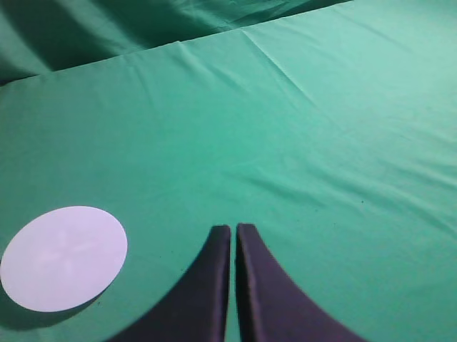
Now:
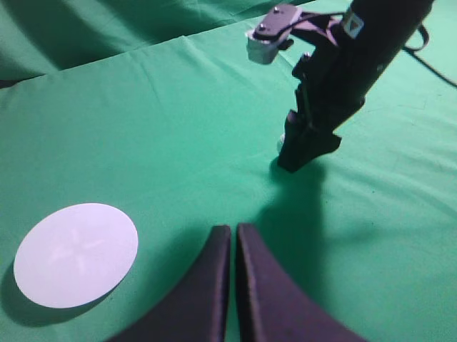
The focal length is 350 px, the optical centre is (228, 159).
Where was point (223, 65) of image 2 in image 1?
[217, 72]
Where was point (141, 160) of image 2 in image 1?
[132, 164]
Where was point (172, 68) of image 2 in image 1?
[166, 72]
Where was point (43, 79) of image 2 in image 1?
[36, 79]
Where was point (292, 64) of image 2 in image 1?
[286, 73]
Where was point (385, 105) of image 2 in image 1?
[375, 116]
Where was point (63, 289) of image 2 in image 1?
[50, 293]
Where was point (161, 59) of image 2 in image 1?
[156, 63]
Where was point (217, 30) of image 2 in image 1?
[212, 36]
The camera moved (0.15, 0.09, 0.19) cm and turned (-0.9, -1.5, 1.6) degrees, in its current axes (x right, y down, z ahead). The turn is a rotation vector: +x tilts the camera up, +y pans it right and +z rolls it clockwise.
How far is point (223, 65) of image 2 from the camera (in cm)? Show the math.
Match in image 1: (217, 72)
Lens distortion: small
Without the rotation = (217, 72) rotated by (0.9, 1.5, -1.6) degrees = (224, 66)
Shift in x = 224 - 223 = 1 px, too small to triangulate
Depth by eye ≈ 60.3 cm
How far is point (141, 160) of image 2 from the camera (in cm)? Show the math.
Match in image 1: (132, 164)
Lens distortion: small
Without the rotation = (132, 164) rotated by (0.9, 1.5, -1.6) degrees = (142, 161)
Shift in x = 142 - 141 = 1 px, too small to triangulate
Depth by eye ≈ 45.9 cm
